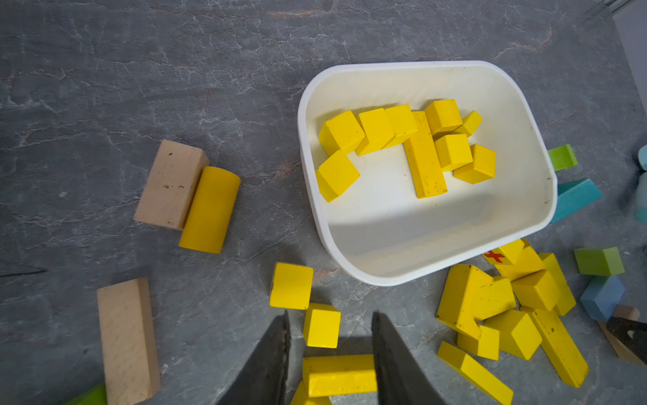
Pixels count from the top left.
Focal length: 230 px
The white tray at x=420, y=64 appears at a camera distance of 0.204 m.
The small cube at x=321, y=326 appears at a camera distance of 0.178 m.
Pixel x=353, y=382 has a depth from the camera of 0.172 m.
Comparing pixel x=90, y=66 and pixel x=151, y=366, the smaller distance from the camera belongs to pixel x=151, y=366.
